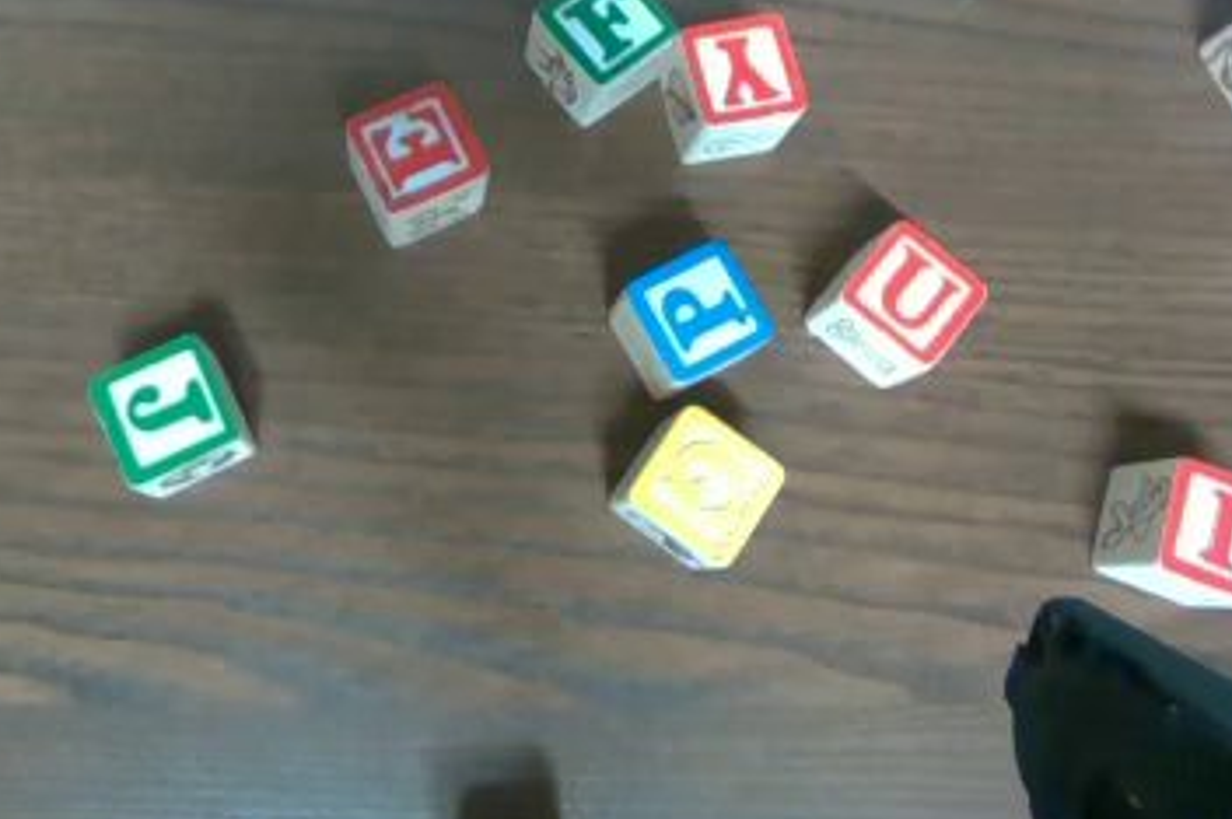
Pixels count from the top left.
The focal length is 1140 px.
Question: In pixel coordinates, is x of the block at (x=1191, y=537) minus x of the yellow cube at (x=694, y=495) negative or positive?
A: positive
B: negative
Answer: A

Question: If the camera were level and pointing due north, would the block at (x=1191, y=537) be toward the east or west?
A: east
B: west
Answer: A

